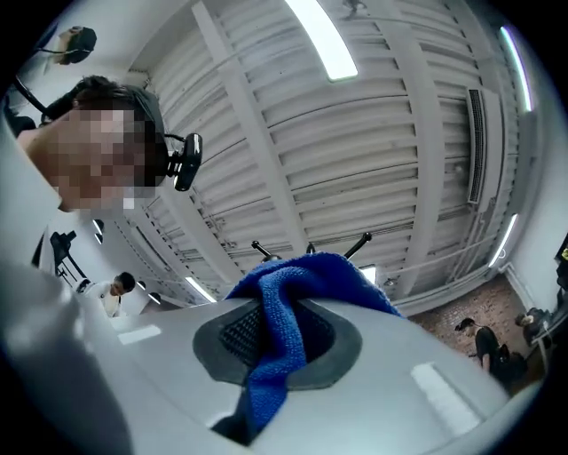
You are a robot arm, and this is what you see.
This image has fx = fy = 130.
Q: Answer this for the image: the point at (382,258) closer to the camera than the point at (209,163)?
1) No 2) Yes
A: 1
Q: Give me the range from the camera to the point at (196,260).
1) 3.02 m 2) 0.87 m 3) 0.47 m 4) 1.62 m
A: 1
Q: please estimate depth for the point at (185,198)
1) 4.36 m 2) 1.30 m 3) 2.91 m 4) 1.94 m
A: 4
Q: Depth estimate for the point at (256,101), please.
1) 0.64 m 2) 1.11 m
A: 2
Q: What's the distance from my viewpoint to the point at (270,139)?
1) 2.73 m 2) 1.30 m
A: 2
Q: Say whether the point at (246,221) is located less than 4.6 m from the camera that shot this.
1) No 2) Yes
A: 2
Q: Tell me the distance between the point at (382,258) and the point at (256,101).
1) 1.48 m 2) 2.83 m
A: 2
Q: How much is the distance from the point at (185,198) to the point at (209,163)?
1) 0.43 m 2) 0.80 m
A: 2
